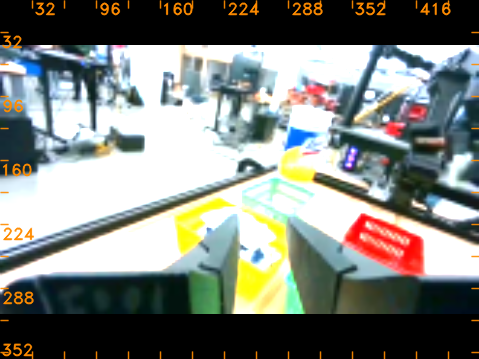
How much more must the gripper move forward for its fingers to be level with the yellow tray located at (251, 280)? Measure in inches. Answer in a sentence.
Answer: The forward distance from the fingertips along the gripper's pointing direction to the yellow tray located at (251, 280) is 5.9 inches.
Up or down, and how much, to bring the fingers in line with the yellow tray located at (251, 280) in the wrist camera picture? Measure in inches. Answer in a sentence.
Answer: The gripper's vertical error to the yellow tray located at (251, 280), expressed in its own frame, is 6.6 inches down.
